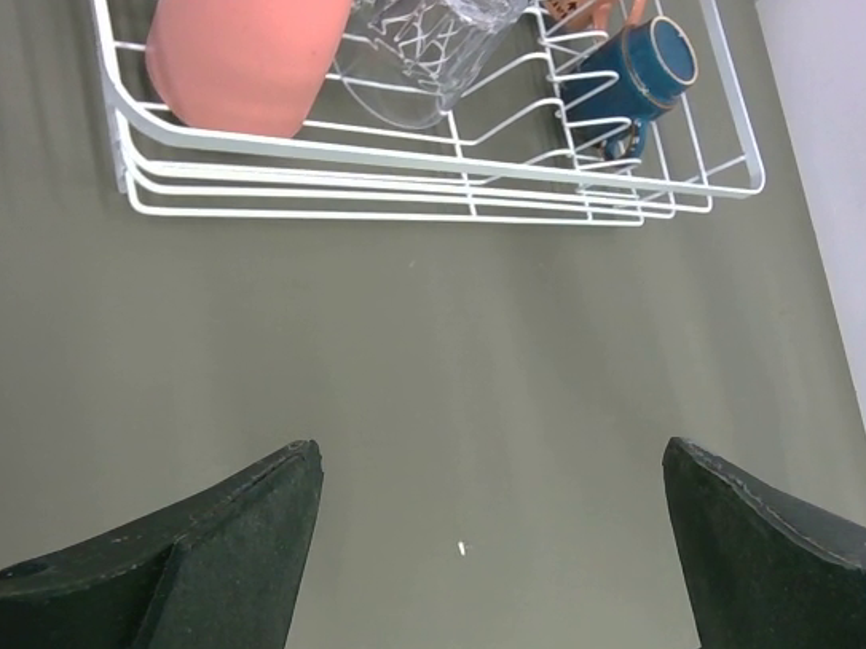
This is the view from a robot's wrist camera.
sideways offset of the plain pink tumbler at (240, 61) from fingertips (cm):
left 10.4
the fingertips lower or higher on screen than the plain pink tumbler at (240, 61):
lower
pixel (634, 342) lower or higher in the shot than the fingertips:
higher
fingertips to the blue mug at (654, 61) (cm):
36.1
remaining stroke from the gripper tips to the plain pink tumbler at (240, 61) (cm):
17.8
